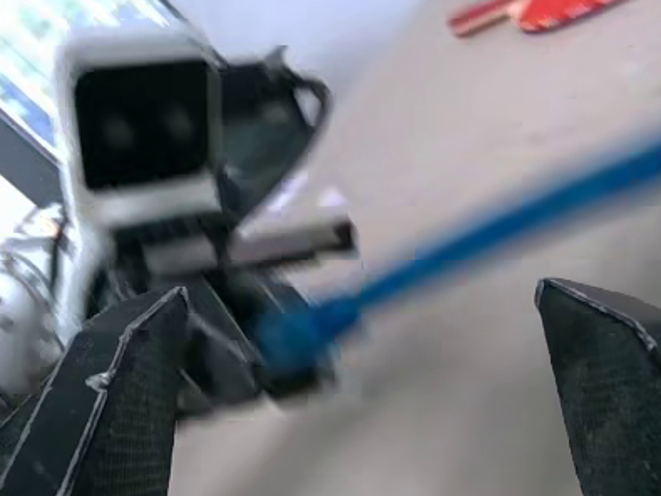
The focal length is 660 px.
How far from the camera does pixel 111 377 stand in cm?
6.9

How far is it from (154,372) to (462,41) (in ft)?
1.910

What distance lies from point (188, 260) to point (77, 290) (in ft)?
0.173

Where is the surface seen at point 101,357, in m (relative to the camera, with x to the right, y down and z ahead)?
(-0.025, 0.012, 0.072)

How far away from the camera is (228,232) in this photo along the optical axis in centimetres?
23.4

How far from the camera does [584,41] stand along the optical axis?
1.431 ft

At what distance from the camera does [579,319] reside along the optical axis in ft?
0.295

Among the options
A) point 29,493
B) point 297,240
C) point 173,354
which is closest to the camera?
point 29,493

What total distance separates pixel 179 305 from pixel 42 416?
0.033 metres

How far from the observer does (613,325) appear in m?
0.081

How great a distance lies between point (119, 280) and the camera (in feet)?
0.718

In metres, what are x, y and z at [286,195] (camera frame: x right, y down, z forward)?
(-0.042, -0.051, 0.633)

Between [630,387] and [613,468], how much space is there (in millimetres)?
11

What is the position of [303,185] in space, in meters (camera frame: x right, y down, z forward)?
(-0.026, -0.059, 0.624)

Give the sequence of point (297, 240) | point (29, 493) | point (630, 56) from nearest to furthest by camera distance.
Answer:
point (29, 493) → point (297, 240) → point (630, 56)

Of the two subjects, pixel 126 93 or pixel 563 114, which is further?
pixel 563 114

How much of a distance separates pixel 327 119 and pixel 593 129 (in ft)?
1.307

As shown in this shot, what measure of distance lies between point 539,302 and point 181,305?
0.184 ft

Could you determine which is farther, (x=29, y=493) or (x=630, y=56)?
(x=630, y=56)

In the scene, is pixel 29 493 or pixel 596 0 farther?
pixel 596 0

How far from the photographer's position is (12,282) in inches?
14.33

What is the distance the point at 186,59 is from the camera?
190mm

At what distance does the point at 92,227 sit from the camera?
0.214 metres
